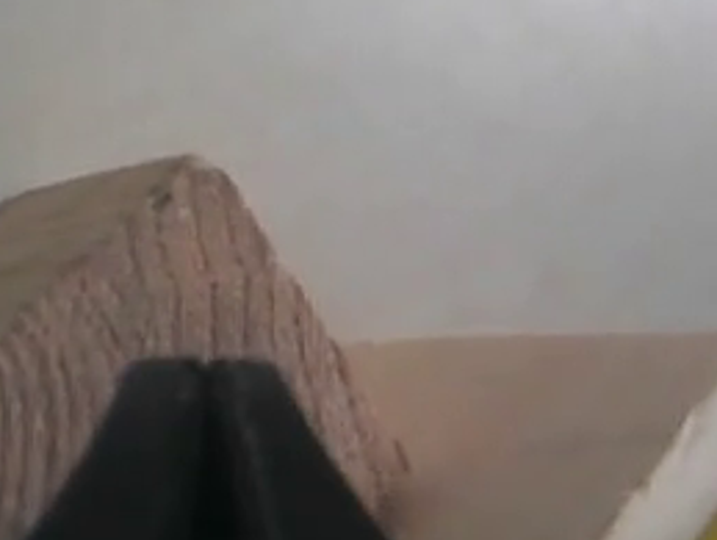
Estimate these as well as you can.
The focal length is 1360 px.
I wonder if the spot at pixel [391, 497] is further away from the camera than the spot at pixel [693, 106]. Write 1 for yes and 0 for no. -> 0
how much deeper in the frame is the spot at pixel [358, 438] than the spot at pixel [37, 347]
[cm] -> about 2.9 centimeters
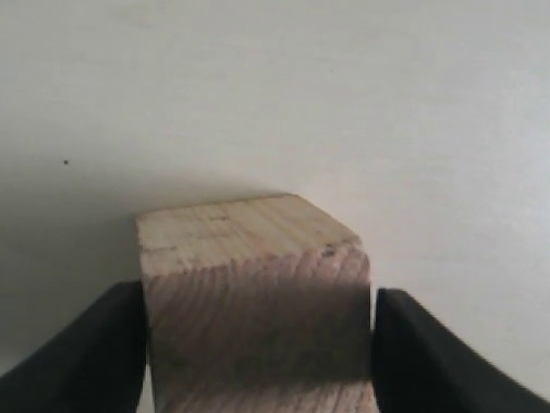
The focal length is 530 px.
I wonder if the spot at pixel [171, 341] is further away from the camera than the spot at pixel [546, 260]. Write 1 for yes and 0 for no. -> 0
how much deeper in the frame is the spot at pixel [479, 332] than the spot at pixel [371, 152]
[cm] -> about 3.0 centimeters
